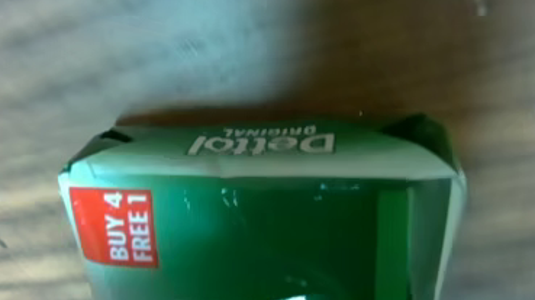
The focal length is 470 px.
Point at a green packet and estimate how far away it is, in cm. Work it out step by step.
Location: (264, 229)
Endpoints: (93, 292), (440, 278)
Span in the image = √((440 − 93)² + (292 − 278)²) = 347 px
Physical span ≈ 4.9 cm
Depth = focal length × physical span ÷ span in the image = 470 × 4.9 ÷ 347 = 6.6 cm
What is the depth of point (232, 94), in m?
0.082
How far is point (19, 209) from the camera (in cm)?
9.6
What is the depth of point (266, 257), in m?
0.062
